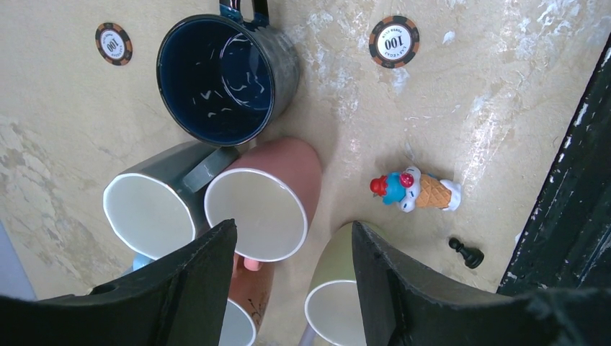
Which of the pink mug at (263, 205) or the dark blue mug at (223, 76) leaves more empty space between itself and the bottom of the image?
the dark blue mug
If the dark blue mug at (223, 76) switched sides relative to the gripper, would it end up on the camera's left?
no
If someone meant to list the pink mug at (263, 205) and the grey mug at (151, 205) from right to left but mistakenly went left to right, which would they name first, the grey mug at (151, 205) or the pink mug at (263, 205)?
the grey mug
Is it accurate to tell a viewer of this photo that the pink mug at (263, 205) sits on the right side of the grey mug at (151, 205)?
yes
